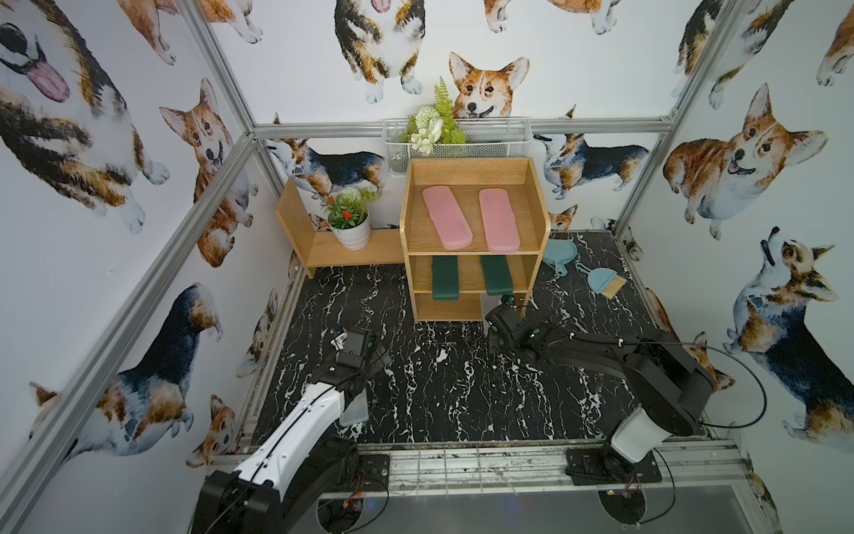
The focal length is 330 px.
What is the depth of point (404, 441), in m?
0.798
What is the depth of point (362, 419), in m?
0.826
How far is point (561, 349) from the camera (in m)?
0.609
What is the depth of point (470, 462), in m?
0.774
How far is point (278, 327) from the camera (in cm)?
104.1
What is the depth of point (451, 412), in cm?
84.3
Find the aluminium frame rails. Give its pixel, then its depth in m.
(611, 457), 0.665 m
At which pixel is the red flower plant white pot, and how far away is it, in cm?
(348, 216), 99.2 cm
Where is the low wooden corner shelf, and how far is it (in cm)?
(317, 248), 111.7 cm
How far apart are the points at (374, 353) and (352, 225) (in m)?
0.405
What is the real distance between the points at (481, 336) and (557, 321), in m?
0.241
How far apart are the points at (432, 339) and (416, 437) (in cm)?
26.0
